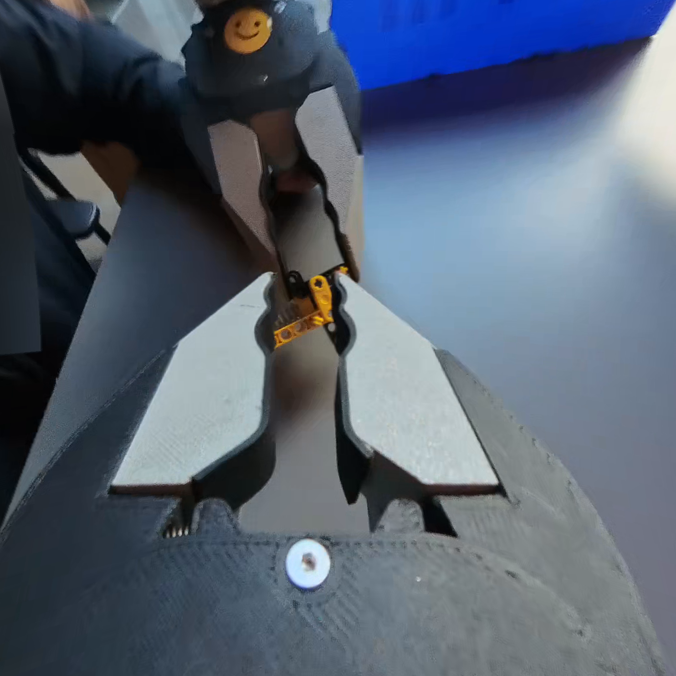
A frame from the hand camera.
What depth does the camera see pixel (560, 380) at? Use centimeters. 20.1
Work out how far pixel (622, 7) is from the camera's viewpoint. Use centimeters. 30.5
closest to cam between pixel (349, 433) and pixel (55, 347)? pixel (349, 433)
depth of pixel (398, 466)
Use centimeters. 6.9
Which one is farther, camera-wise: pixel (637, 29) or pixel (199, 516)? pixel (637, 29)
